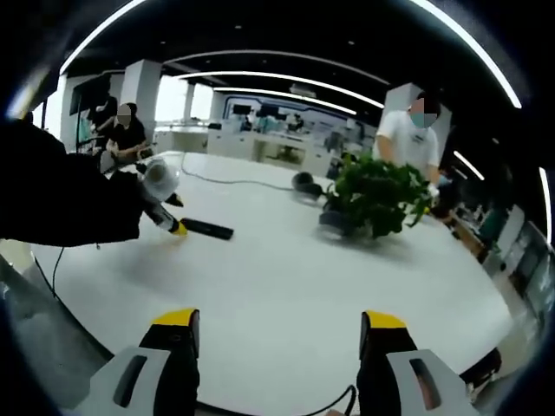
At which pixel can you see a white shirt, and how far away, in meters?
[408, 130], 0.907 meters

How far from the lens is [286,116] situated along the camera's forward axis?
455.3 cm

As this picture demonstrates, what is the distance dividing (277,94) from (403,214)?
5.32m

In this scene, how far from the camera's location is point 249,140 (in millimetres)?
2493

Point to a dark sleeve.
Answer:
[61, 195]

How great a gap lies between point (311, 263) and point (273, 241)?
113 mm

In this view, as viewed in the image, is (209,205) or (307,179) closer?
(209,205)

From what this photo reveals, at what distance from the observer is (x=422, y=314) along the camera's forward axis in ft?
1.02

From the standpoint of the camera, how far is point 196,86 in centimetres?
371.7

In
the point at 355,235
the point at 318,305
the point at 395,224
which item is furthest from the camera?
the point at 355,235

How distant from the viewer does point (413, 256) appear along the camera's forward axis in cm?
53.8

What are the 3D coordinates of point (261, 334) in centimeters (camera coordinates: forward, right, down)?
(25.1, -2.7, 17.1)

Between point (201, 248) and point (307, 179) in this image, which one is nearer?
point (201, 248)

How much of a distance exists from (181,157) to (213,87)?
5.01m

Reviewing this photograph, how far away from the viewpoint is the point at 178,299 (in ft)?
0.87

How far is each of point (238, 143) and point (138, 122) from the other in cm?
151.6

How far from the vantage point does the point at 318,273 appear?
0.40 metres

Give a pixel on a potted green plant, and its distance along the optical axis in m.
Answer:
(375,195), 0.483 m

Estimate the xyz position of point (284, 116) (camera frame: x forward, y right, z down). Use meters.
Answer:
(4.565, 0.153, -3.084)

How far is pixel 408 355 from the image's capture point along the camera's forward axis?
0.05 m
